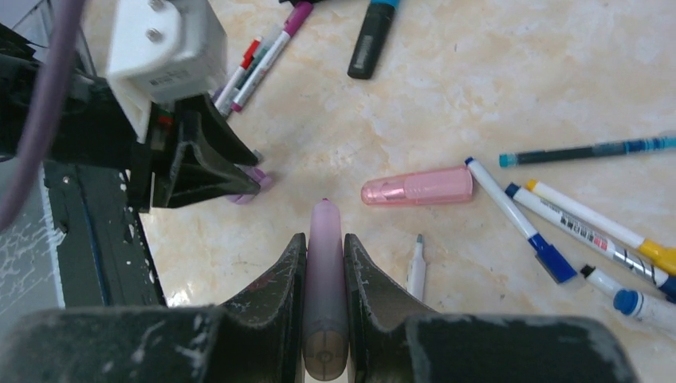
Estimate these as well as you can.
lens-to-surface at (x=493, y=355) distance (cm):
3.2
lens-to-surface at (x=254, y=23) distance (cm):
40.4
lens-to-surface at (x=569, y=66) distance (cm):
26.0
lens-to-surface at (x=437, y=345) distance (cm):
3.3
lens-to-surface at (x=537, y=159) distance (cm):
24.3
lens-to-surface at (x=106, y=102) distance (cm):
20.0
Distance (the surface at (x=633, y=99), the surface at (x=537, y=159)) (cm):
7.7
